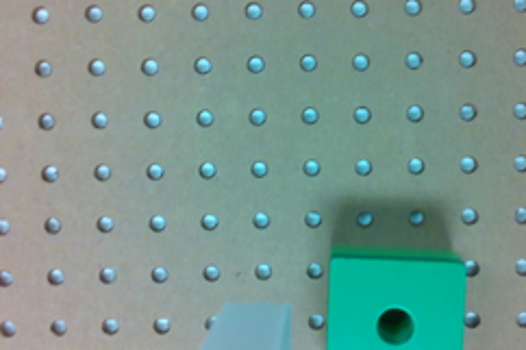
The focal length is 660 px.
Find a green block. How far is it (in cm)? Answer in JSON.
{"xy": [394, 320], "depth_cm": 31.8}
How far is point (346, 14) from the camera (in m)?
0.316
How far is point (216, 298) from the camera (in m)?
0.327
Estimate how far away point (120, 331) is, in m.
0.328
